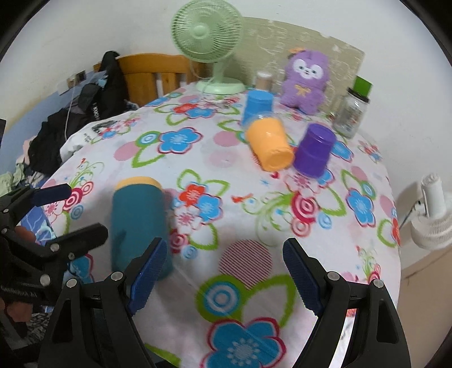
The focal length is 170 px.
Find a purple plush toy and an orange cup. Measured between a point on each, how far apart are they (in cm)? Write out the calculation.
Purple plush toy: at (306, 69), depth ≈ 37.2 cm
Orange cup: at (265, 134), depth ≈ 25.3 cm
Difference in the image plane ≈ 32.5 cm
Depth difference = 37.2 - 25.3 = 11.9 cm
Distance = √(difference in the image plane² + depth difference²) = √(32.5² + 11.9²) = 34.6 cm
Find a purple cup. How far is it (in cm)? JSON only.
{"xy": [313, 153], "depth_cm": 24.4}
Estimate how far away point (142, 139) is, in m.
0.32
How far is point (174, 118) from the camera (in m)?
0.38
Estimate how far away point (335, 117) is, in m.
0.41
